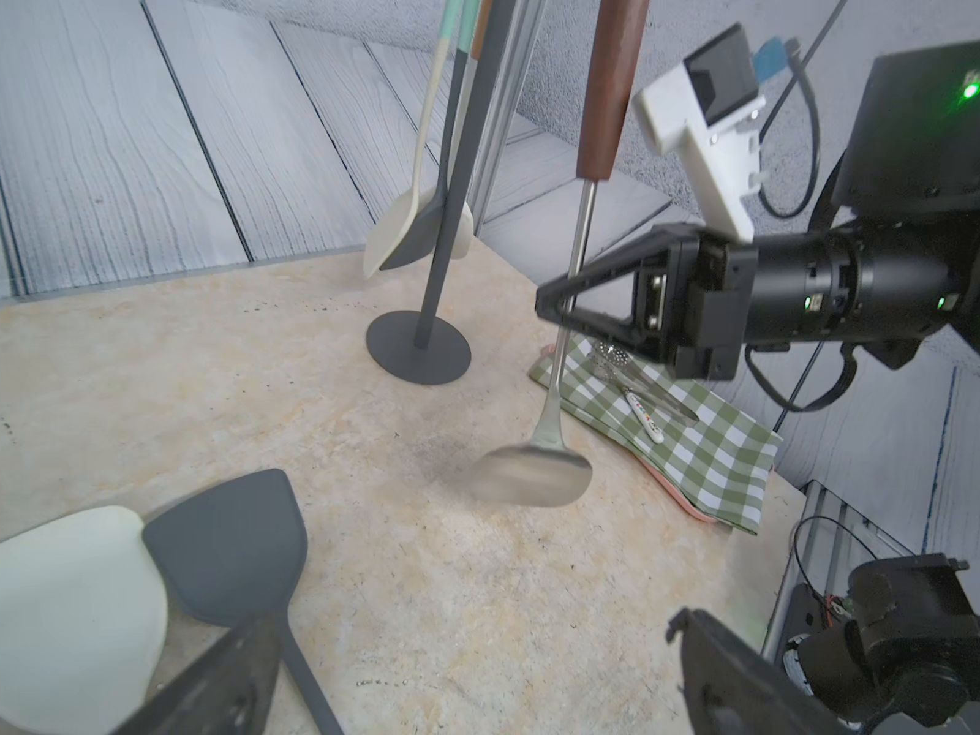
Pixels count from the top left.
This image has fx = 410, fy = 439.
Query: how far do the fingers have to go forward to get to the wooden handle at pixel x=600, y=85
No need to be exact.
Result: 19 cm.
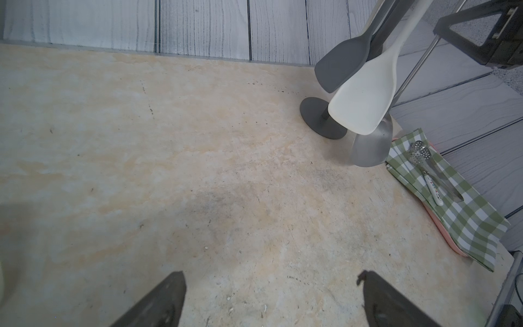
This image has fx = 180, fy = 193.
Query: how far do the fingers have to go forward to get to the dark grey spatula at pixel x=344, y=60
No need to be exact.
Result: 32 cm.
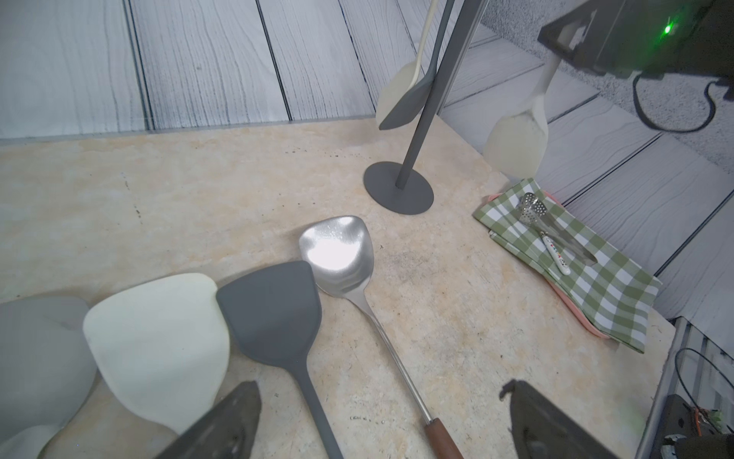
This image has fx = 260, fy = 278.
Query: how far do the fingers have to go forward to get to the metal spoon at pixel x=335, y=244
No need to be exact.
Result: 22 cm.
